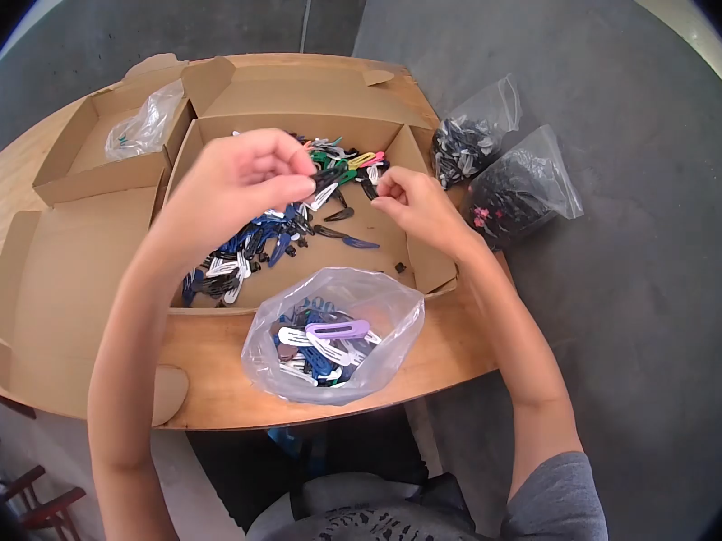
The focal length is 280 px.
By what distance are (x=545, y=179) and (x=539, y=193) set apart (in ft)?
0.07

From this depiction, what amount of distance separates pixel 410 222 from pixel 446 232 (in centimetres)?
3.8

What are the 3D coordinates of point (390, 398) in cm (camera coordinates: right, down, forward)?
(3.4, 14.8, 29.8)

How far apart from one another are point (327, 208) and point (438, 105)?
1.410ft

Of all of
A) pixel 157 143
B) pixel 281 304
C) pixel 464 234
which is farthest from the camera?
pixel 157 143

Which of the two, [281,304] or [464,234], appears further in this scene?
[464,234]

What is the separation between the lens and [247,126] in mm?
350

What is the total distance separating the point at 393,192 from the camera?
32.5cm

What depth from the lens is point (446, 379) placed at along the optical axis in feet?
1.06

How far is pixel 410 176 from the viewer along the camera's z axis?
0.27 meters

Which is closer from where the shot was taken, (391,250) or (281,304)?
(281,304)

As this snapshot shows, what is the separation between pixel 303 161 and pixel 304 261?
17.5 cm

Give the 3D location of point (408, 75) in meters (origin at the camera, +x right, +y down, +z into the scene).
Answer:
(0.130, -0.551, 0.636)

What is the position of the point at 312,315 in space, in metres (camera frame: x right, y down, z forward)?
(-0.045, 0.042, 0.254)

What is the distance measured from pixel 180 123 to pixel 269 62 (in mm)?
376

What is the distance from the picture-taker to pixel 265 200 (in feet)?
0.53

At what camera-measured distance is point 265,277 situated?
0.32m

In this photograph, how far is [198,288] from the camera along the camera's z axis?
291 mm

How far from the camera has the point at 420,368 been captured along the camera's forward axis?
0.32 meters

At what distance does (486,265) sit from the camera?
247 mm

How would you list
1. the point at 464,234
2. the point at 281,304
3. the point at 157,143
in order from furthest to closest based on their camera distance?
the point at 157,143 > the point at 464,234 > the point at 281,304

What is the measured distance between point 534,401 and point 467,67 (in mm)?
605
